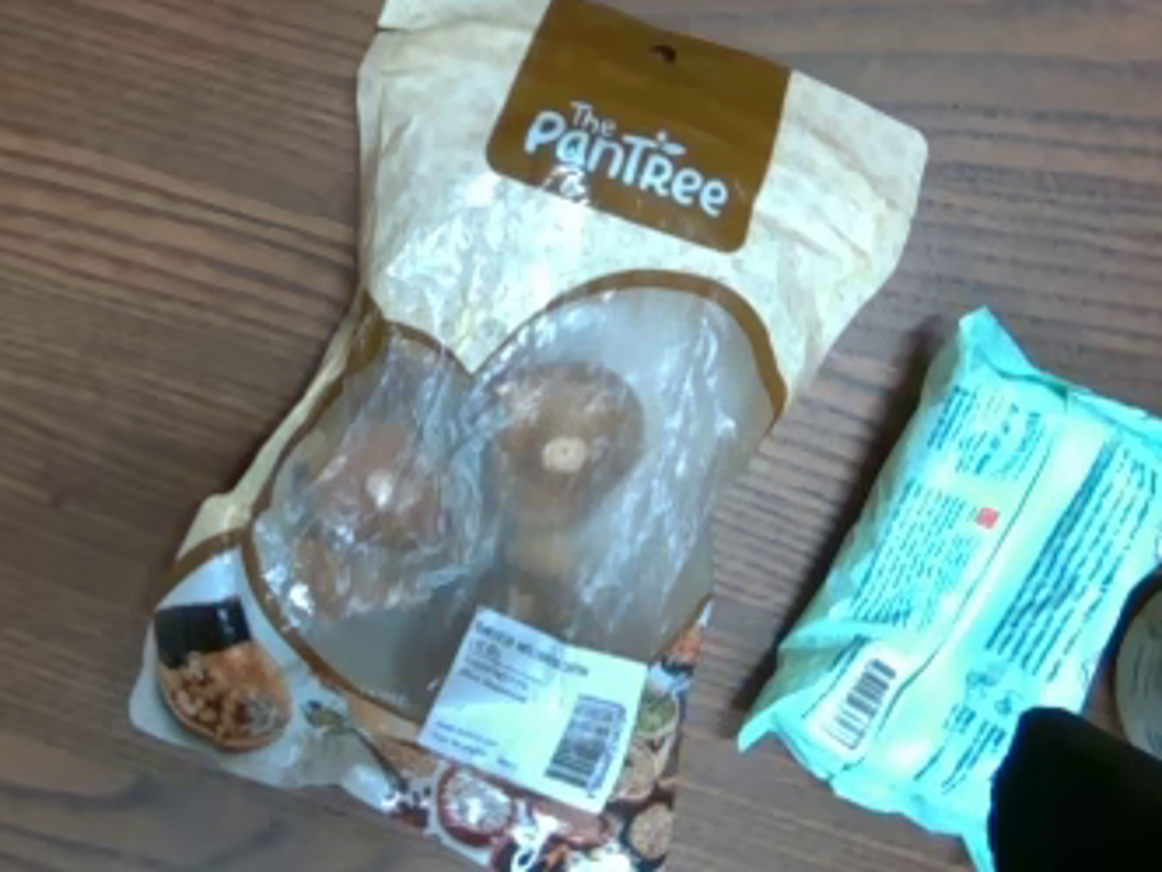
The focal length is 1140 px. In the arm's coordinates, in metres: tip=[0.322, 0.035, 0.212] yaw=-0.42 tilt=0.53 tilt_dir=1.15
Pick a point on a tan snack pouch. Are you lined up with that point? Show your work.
Tan snack pouch: at (425, 639)
Going straight down, the gripper lands at: (439, 550)
Offset right in the picture: about -0.004 m
Offset up in the picture: about -0.021 m
Picture right, in the arm's axes = (cos(yaw), sin(yaw)) = (cos(-0.42), sin(-0.42)) = (0.913, -0.408)
Picture up, in the arm's axes = (-sin(yaw), cos(yaw)) = (0.408, 0.913)
Move = offset right * picture right + offset up * picture up = -0.004 * (0.913, -0.408) + (-0.021) * (0.408, 0.913) = (-0.012, -0.018) m
Target = tip + move = (0.322, 0.035) + (-0.012, -0.018) = (0.310, 0.017) m
Distance to move = sqrt((-0.012)^2 + (-0.018)^2) = 0.022 m
Lined up (within 0.02 m)? 0.022 >= 0.02, so no
